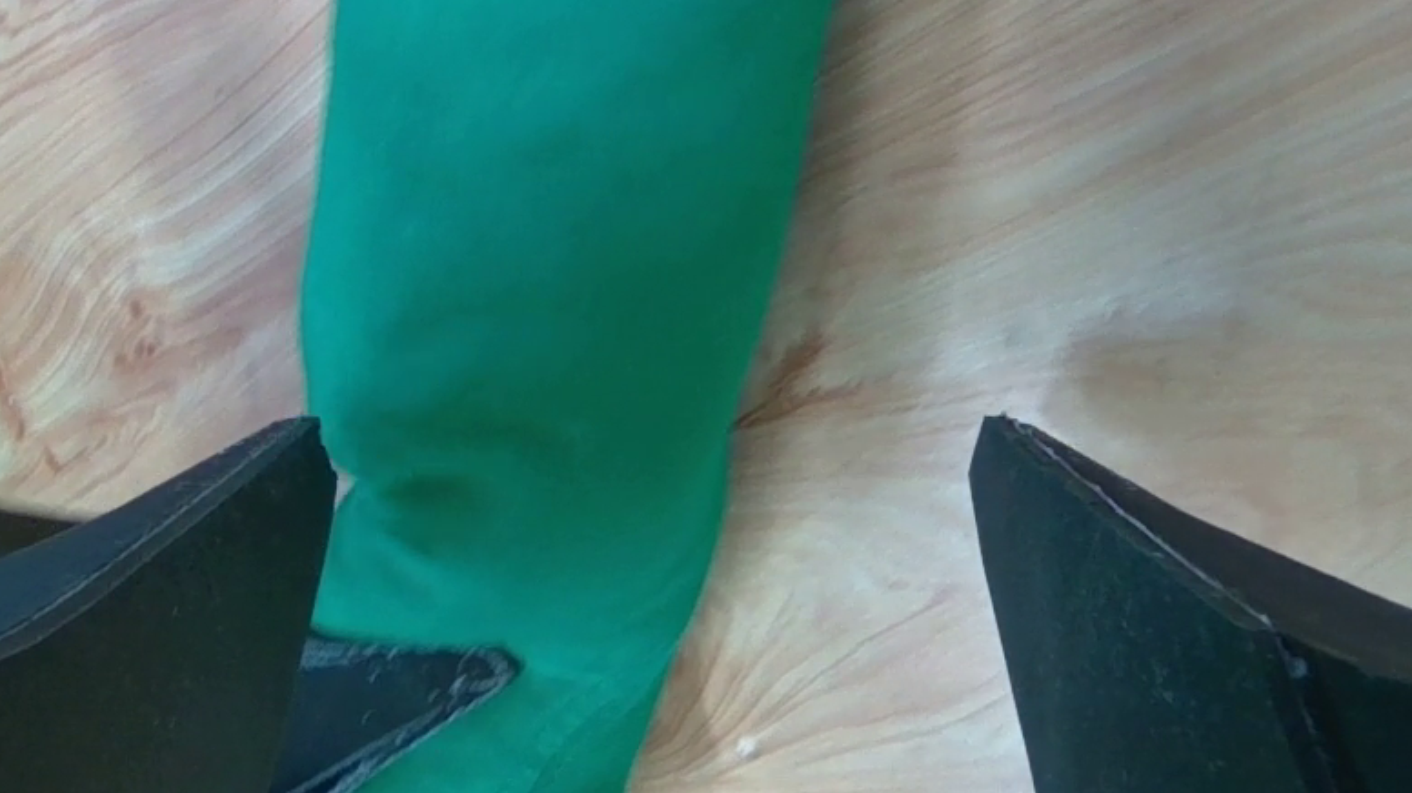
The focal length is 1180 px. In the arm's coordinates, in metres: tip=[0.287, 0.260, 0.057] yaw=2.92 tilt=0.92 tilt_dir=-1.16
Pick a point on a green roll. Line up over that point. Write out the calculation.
Green roll: at (570, 135)
Going straight down, the gripper lands at: (825, 389)
Error right in the picture ≈ -0.022 m
Error up in the picture ≈ 0.040 m
Picture right, in the arm's axes = (cos(yaw), sin(yaw)) = (cos(2.92), sin(2.92)) = (-0.976, 0.220)
Picture up, in the arm's axes = (-sin(yaw), cos(yaw)) = (-0.220, -0.976)
Move = error right × picture right + error up × picture up = -0.022 × (-0.976, 0.220) + 0.040 × (-0.220, -0.976) = (0.013, -0.044) m
Goal = tip + move = (0.287, 0.260) + (0.013, -0.044) = (0.300, 0.216) m
Distance to move = √(0.013² + (-0.044)²) = 0.046 m
Lined up before the move (within 0.02 m)? 0.046 ≥ 0.02, so no
